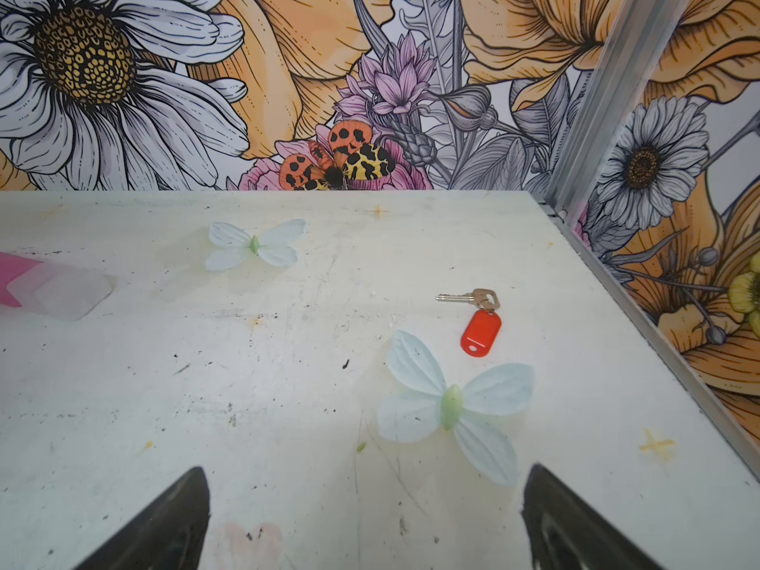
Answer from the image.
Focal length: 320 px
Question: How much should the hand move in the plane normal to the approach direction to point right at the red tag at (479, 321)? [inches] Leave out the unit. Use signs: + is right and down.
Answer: (3.5, 1.7)

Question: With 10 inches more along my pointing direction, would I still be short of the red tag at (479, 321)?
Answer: no

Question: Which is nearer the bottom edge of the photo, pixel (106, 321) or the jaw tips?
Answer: the jaw tips

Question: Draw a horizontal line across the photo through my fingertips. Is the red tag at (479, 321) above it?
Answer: yes

